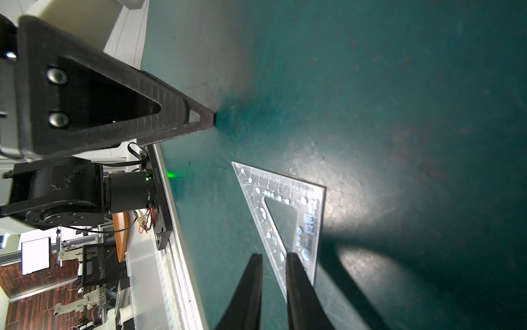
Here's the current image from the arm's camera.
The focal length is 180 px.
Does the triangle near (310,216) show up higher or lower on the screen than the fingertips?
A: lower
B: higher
B
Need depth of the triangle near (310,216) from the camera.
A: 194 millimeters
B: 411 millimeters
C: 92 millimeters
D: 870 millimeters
C
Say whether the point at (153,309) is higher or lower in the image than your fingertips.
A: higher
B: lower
B
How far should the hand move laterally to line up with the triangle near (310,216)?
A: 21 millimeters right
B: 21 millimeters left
A
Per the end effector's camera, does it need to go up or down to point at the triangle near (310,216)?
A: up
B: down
A
